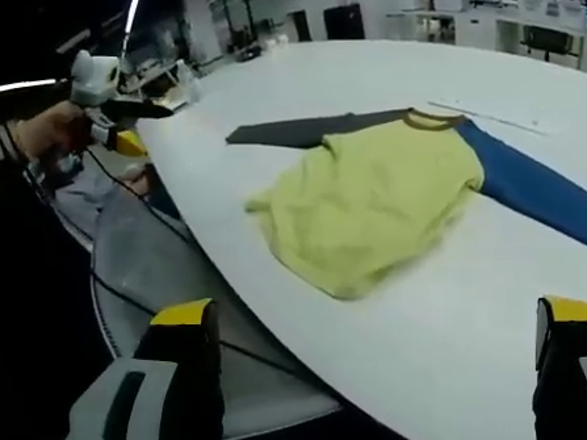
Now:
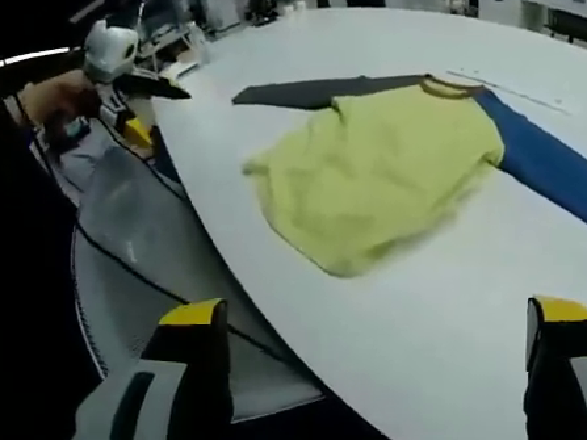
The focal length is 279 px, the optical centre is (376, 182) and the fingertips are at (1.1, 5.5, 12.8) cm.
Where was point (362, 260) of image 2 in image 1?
[364, 283]
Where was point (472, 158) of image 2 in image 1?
[455, 185]
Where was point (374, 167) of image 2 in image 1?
[367, 200]
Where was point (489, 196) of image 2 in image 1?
[473, 219]
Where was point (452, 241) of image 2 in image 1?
[444, 262]
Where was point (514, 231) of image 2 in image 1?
[498, 249]
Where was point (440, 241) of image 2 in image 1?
[432, 263]
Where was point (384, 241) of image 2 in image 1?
[382, 266]
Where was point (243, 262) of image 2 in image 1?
[252, 292]
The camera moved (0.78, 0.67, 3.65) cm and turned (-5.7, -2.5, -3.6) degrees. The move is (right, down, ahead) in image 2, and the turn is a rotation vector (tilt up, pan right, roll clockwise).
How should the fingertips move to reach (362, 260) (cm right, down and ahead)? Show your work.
Match in image 1: (364, 283)
Lens distortion: small
With the camera's turn undone = (364, 283) rotated by (5.7, 2.5, 3.6) degrees = (371, 252)
Shift in x = 371 - 362 = 9 px, too small to triangulate
Depth ≈ 28.2 cm
Right of the camera ≈ -1.4 cm
Down from the camera ≈ 8.1 cm
From the fingertips = (right, down, depth) - fingertips = (-1.4, 8.1, 28.2) - (1.1, 5.5, 12.8) = (-2.5, 2.6, 15.4) cm
Between the fingers? no
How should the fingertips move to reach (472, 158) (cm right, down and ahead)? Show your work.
Match in image 1: (455, 185)
Lens distortion: small
With the camera's turn undone = (455, 185) rotated by (5.7, 2.5, 3.6) degrees = (469, 162)
Shift in y = 162 - 158 = 4 px, too small to triangulate
Depth ≈ 34.6 cm
Right of the camera ≈ 12.4 cm
Down from the camera ≈ -3.1 cm
From the fingertips = (right, down, depth) - fingertips = (12.4, -3.1, 34.6) - (1.1, 5.5, 12.8) = (11.3, -8.6, 21.8) cm
Between the fingers? no
